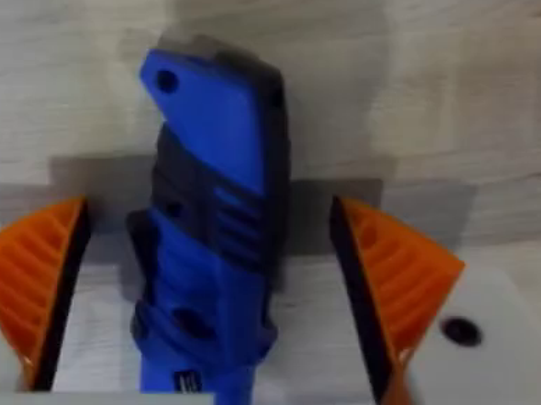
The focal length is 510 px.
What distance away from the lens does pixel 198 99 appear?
146 mm

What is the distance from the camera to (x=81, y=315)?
214 millimetres

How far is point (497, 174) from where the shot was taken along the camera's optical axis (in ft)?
0.701

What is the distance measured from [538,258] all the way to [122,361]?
0.623 feet

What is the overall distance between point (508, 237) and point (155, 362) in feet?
0.508

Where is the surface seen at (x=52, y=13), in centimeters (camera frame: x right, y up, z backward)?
(-7.1, 6.2, -16.0)

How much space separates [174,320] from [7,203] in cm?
8.0

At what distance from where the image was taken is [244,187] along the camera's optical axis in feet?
0.521

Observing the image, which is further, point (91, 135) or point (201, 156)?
point (91, 135)

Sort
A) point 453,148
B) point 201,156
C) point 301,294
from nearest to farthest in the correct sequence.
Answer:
point 201,156 → point 453,148 → point 301,294

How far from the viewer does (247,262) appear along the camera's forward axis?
0.171m

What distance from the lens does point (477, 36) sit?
0.187 m

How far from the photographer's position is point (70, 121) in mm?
176

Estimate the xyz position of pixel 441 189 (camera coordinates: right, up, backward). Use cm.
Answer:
(6.7, 0.5, -21.3)

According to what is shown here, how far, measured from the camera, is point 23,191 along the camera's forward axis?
185mm

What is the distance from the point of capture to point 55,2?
159mm

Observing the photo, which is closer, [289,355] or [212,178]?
[212,178]

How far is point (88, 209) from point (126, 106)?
0.135 ft

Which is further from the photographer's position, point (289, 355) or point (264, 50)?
point (289, 355)

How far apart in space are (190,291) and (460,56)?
12.6 centimetres

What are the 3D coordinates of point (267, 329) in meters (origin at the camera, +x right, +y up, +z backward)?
(-0.002, -0.048, -0.194)

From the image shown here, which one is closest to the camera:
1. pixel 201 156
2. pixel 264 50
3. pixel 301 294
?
pixel 201 156

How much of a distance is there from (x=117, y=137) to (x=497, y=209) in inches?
6.10
